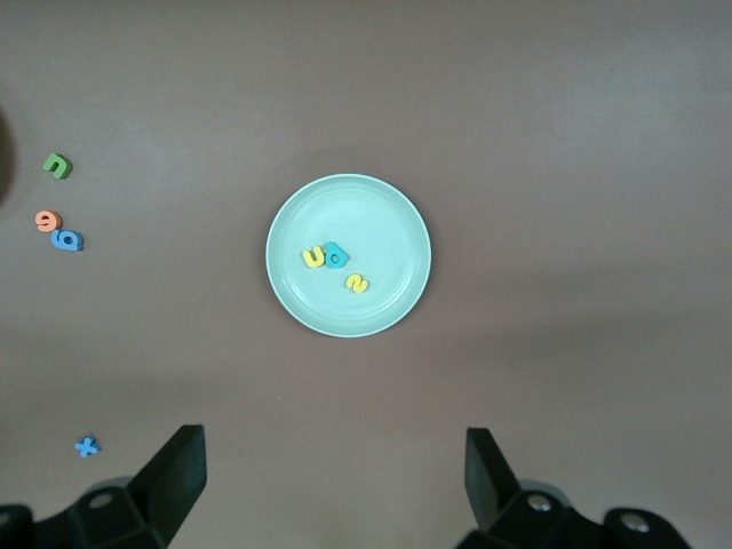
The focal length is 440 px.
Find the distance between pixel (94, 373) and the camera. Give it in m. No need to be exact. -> about 0.59 m
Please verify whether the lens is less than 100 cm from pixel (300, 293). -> yep
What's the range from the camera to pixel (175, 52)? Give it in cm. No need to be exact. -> about 51 cm
